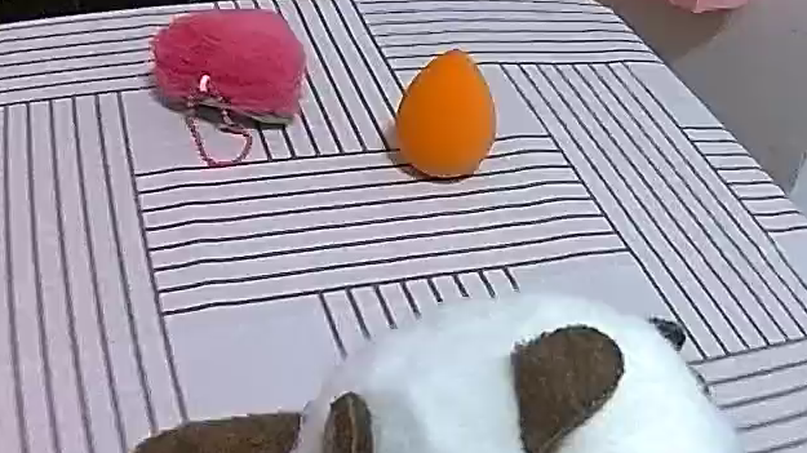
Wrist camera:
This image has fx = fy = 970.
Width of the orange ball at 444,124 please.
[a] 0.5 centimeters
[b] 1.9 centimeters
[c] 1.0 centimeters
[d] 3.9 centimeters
d
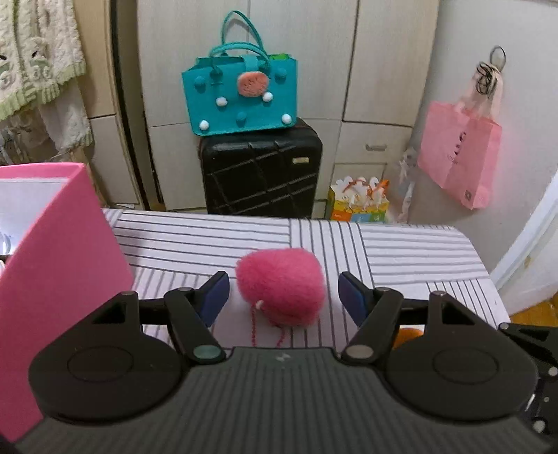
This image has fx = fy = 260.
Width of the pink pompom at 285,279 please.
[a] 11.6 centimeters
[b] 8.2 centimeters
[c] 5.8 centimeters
c
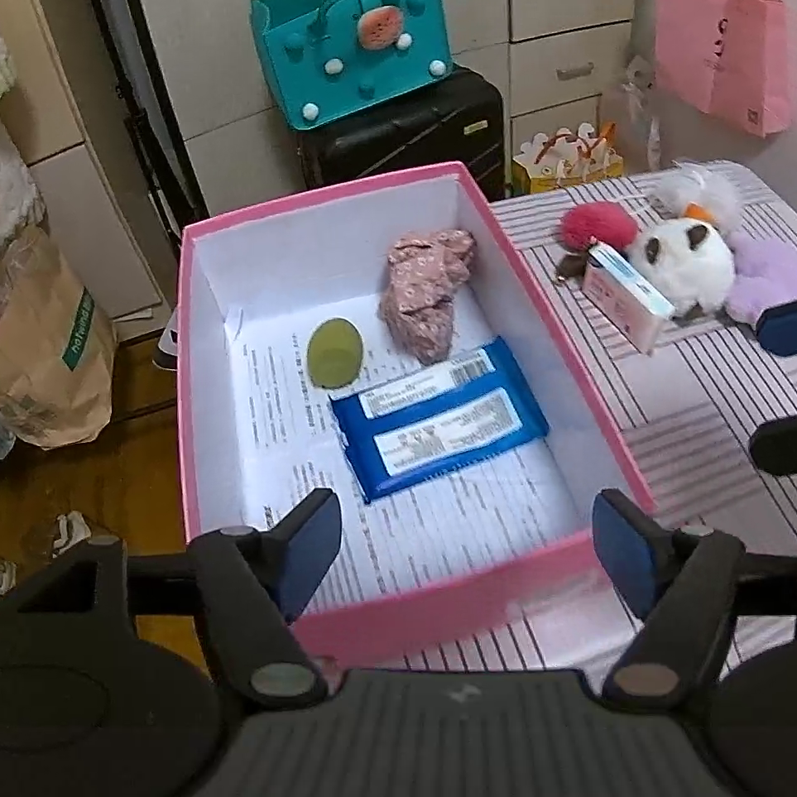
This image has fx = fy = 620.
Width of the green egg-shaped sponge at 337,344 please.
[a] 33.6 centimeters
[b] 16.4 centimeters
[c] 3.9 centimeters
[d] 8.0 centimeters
c
